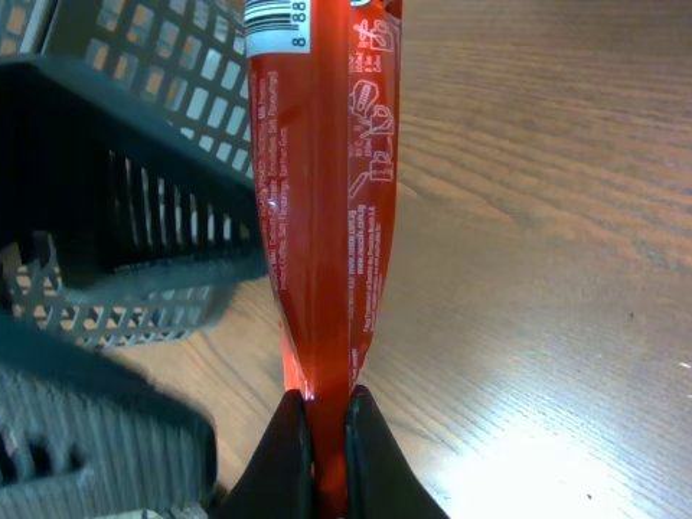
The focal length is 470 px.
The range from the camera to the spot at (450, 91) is 41.3 cm.
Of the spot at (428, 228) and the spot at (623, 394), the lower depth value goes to the spot at (623, 394).
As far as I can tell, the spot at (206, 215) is 11.8 cm from the camera.
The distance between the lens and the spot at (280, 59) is 7.8 cm.
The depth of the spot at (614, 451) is 30.5 cm.
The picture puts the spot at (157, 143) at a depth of 10.9 cm.
